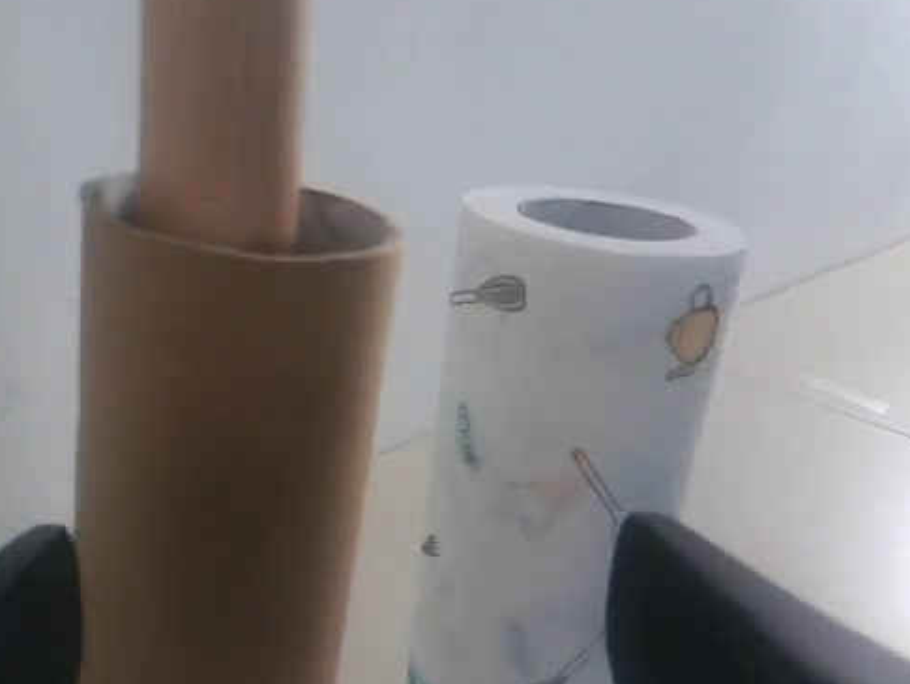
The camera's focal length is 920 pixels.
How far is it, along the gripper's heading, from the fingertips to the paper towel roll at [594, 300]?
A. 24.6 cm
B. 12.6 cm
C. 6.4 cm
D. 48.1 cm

B. 12.6 cm

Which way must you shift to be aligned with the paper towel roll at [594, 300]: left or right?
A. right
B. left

A. right

